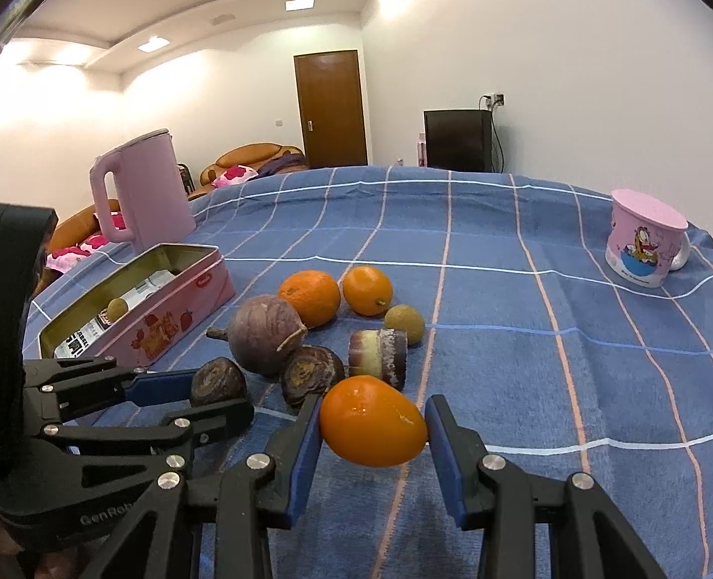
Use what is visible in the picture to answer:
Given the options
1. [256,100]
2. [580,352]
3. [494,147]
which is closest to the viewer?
[580,352]

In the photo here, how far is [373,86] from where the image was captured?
3.43 m

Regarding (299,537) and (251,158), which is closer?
(299,537)

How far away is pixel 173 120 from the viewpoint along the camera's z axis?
10.877ft

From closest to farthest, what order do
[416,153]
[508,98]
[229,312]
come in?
1. [229,312]
2. [508,98]
3. [416,153]

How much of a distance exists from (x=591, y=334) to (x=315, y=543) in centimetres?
22.0

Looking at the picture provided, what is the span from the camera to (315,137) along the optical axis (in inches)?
155.92

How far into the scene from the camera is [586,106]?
0.78m

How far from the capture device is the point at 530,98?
107.4cm

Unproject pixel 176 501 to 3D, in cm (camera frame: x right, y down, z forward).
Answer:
(-4.4, 4.8, 5.1)

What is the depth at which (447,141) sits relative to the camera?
67.52 inches

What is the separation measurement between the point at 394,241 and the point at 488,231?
118 mm

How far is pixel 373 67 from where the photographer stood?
3223 mm

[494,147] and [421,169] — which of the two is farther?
[494,147]

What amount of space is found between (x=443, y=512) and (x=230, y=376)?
0.404 ft

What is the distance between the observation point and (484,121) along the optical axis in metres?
1.30

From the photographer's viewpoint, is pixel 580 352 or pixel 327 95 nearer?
pixel 580 352

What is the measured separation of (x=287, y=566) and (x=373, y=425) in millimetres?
75

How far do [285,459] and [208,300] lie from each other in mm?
215

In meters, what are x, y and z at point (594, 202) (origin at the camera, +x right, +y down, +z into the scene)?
(0.312, -0.127, 0.308)

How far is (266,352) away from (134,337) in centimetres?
12.5

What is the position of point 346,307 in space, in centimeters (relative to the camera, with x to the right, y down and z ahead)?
(-0.7, 1.4, 23.9)

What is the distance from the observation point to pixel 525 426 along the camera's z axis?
127 millimetres
